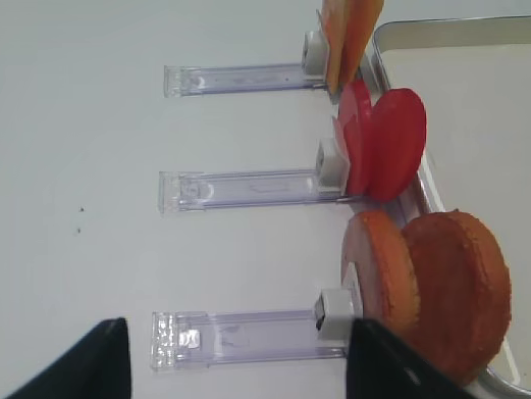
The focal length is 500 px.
[request] If the end effector should aim straight at the tomato slice located at (x=400, y=112), what in-plane move is needed?
[reply] Right by 4.6 inches, up by 0.5 inches
[request] Determine the axial distance between the fingertips and the tomato slice located at (x=400, y=112).
[reply] 9.9 inches
